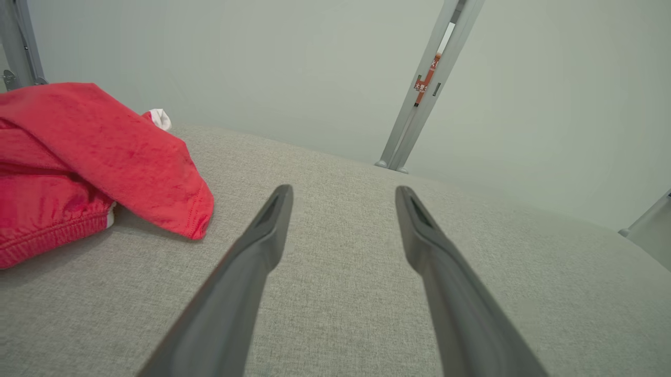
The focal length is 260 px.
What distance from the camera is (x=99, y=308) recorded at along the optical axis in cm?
16.9

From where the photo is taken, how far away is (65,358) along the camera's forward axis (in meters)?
0.143

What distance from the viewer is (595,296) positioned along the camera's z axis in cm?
31.2

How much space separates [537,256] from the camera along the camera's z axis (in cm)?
34.9

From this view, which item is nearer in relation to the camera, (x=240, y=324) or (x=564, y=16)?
(x=240, y=324)

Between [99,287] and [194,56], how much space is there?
0.622 meters

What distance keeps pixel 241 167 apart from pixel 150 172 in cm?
12.7

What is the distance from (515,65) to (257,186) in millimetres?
689

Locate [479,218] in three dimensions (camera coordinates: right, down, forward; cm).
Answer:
(22.4, 5.8, 39.5)

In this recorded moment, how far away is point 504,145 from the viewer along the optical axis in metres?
0.734

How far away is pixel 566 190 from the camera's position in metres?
0.809

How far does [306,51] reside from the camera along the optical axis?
0.622 m

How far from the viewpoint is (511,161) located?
760 millimetres

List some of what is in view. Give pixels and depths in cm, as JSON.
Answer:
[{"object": "garment", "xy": [89, 163], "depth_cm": 18.9}]

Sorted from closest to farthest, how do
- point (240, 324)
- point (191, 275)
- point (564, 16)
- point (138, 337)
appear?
point (240, 324), point (138, 337), point (191, 275), point (564, 16)

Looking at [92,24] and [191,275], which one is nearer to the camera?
[191,275]

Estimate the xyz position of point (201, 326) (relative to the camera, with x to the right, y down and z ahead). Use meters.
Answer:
(-0.029, 0.032, 0.055)

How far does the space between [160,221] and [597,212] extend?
123.8 cm
